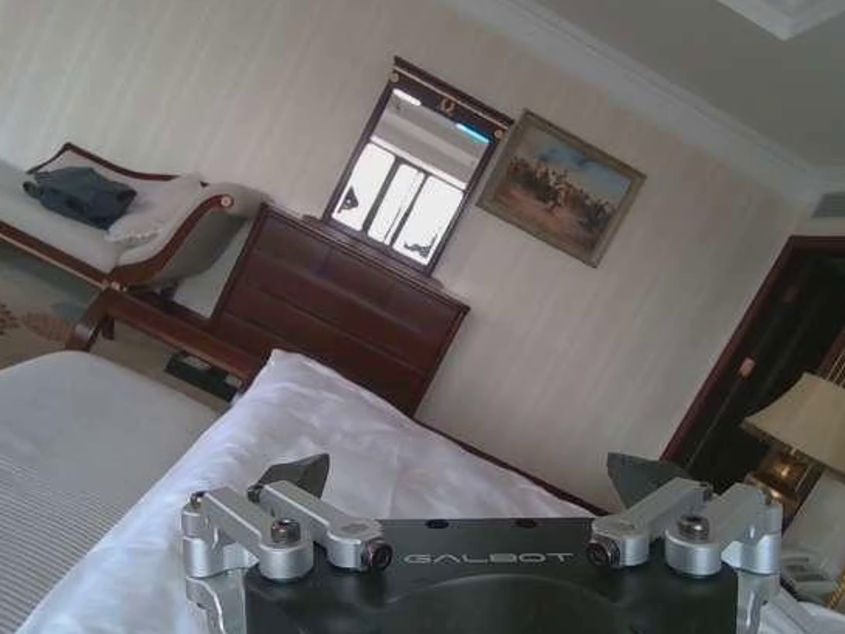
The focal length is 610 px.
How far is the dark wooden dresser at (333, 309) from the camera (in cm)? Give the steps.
True size: about 113.0 cm
Edges: (236, 266), (441, 358)
Size in the image = sqrt((441 - 236)^2 + (358 - 266)^2) = 225 px
Depth = focal length * true size / size in the image = 610 * 113.0 / 225 = 306.4 cm
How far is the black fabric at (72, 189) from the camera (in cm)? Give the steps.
True size: about 42.4 cm
Edges: (36, 172), (121, 213)
Size in the image = sqrt((121 - 36)^2 + (213 - 172)^2) = 94 px
Depth = focal length * true size / size in the image = 610 * 42.4 / 94 = 275.1 cm
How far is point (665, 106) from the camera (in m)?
3.488
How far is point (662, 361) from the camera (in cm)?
372.1
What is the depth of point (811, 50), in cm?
251.0
